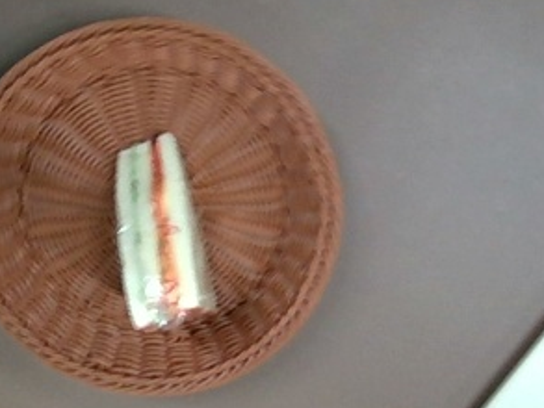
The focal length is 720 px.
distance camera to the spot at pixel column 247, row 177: 576 mm
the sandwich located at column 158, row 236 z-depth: 503 mm
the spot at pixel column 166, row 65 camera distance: 552 mm
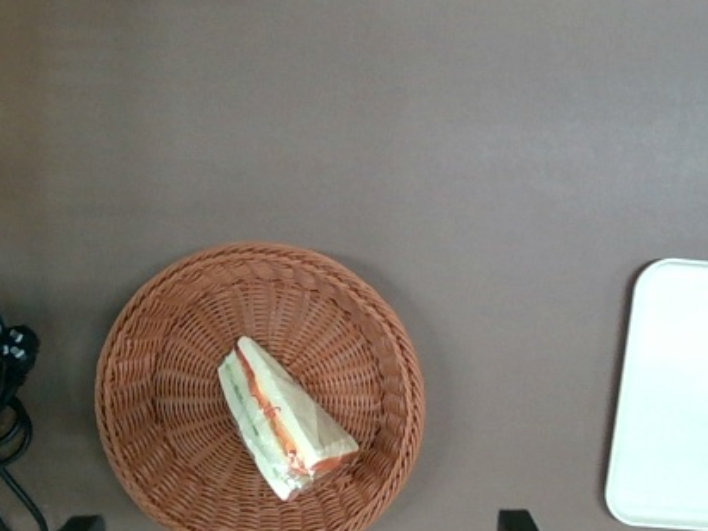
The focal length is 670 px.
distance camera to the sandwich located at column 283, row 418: 543 mm
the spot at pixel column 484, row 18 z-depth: 603 mm
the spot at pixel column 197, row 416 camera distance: 635 mm
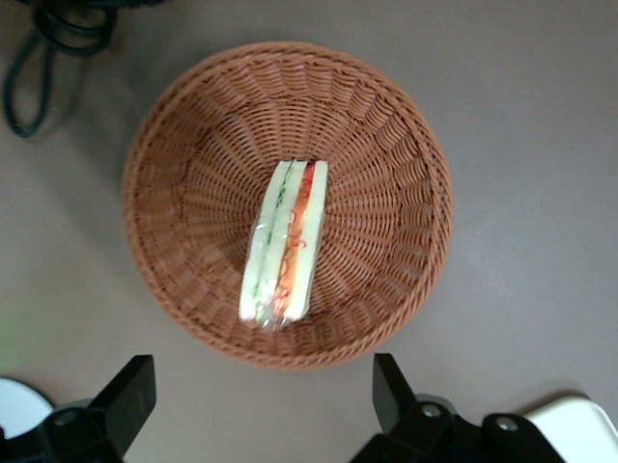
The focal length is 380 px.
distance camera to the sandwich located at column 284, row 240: 295 mm
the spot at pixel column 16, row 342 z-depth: 440 mm
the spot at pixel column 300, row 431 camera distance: 443 mm
